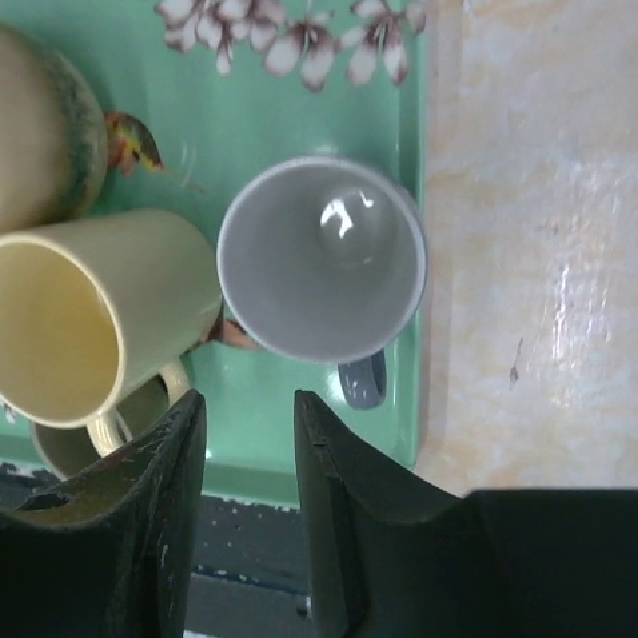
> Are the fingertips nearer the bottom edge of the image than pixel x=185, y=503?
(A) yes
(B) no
(B)
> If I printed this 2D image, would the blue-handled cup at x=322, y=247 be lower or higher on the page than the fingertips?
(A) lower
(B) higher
(B)
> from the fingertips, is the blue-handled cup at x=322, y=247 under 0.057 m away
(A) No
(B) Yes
(A)
